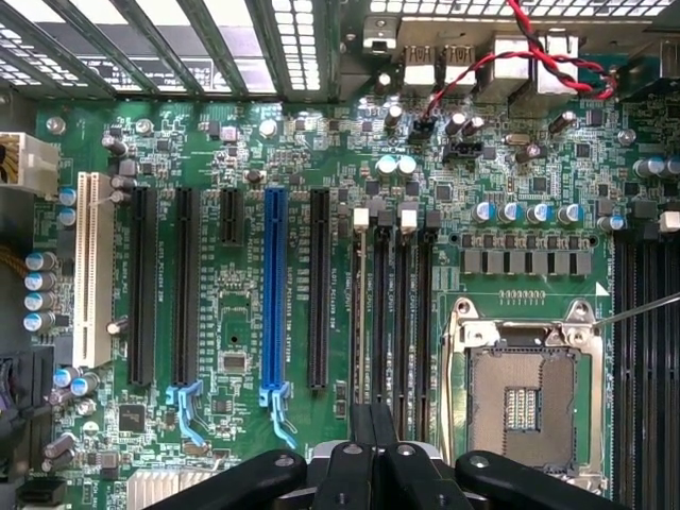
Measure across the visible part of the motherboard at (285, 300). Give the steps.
Actual size ≈ 27.0 cm
Opposite edges: (33, 306), (614, 294)
Size in the image = sqrt((614 - 33)^2 + (306 - 294)^2) = 581 px
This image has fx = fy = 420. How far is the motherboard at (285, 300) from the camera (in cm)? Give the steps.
Depth = focal length * actual size / size in the image = 420 * 27.0 / 581 = 19.5 cm
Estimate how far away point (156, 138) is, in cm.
19.8
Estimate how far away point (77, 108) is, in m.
0.20
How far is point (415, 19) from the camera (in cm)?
16.3
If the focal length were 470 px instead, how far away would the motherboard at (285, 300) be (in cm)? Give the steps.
Depth = focal length * actual size / size in the image = 470 * 27.0 / 581 = 21.8 cm
